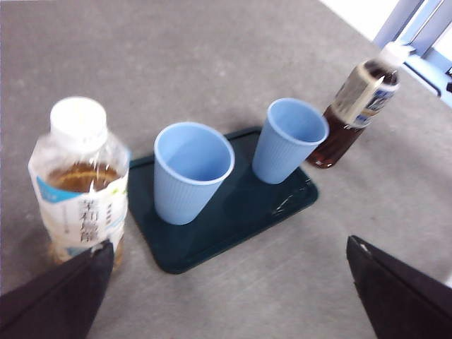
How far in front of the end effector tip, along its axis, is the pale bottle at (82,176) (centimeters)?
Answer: 8.6
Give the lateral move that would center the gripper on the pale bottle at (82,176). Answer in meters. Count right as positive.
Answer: -0.096
